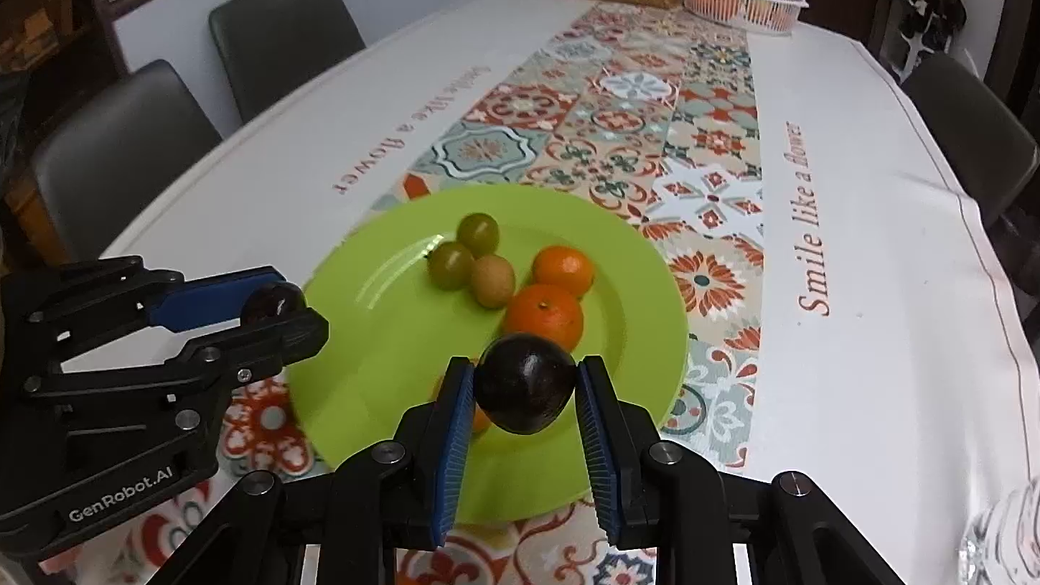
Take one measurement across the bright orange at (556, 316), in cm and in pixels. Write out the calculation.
True size ≈ 3.8 cm
Opposite edges: (509, 303), (583, 324)
Apparent size = sqrt((583 - 509)^2 + (324 - 303)^2) = 77 px
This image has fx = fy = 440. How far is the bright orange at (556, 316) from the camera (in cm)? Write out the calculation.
Distance from the camera = focal length * true size / apparent size = 440 * 3.8 / 77 = 21.7 cm
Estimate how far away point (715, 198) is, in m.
0.323
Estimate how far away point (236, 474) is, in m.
0.180
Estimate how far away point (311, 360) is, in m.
0.215
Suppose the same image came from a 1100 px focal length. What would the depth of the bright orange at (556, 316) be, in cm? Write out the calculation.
Distance from the camera = focal length * true size / apparent size = 1100 * 3.8 / 77 = 54.3 cm
